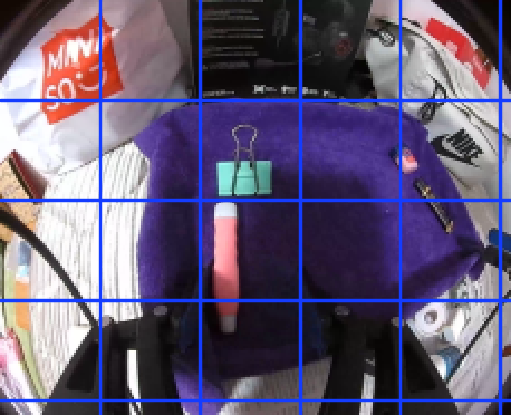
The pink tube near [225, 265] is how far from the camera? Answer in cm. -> Looks like 11.8 centimetres.
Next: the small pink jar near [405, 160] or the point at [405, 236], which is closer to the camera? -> It looks like the point at [405, 236] is nearer.
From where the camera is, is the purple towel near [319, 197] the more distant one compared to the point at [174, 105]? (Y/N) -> N
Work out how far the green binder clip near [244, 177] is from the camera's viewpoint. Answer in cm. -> I'd say 15.0 centimetres.
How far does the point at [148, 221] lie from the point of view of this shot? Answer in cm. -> I'd estimate 10.8 centimetres.
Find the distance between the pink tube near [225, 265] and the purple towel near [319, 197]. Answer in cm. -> About 9.5 centimetres, straight-line.
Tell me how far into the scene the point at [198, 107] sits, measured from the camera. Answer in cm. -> Its depth is about 16.5 centimetres.
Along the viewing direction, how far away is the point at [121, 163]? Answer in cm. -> I'd say 17.4 centimetres.
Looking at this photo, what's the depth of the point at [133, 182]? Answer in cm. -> It's about 16.4 centimetres away.
